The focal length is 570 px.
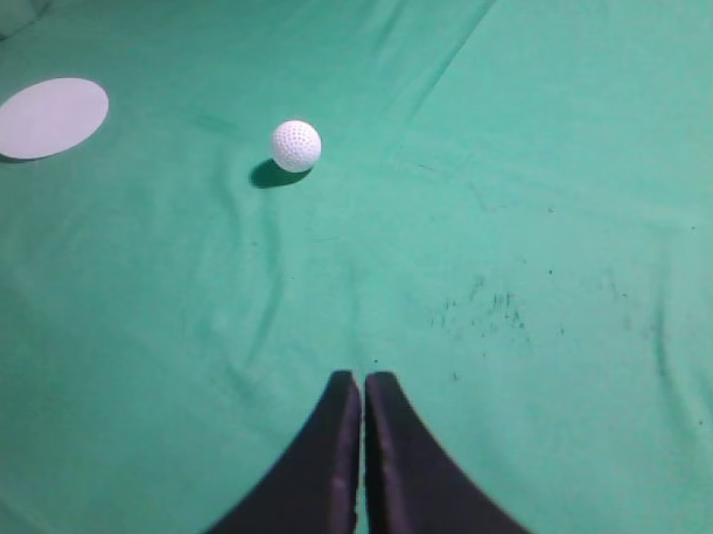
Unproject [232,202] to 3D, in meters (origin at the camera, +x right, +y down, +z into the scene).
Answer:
(-0.099, -0.052, 0.456)

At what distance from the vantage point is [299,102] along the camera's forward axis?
53.0 cm

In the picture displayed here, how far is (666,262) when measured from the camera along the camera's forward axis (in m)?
0.34

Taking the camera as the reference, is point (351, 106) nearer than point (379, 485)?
No

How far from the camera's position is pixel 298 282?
39.0cm

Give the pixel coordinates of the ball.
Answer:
[298, 146]

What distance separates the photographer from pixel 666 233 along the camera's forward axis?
35.8 centimetres

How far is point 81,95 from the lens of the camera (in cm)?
59.7

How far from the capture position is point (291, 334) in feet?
1.20

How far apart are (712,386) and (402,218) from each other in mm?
211

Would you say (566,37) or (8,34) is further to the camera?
(8,34)

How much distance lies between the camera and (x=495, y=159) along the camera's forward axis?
430mm

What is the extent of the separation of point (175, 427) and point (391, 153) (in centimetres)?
25.7

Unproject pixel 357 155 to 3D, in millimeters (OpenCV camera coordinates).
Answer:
(1, -91, 465)

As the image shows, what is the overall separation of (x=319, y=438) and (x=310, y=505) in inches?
0.66

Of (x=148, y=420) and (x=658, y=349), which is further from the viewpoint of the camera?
(x=148, y=420)

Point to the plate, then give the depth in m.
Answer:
(48, 117), 0.577 m

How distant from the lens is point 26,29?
2.442ft

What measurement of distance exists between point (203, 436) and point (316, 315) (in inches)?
3.82
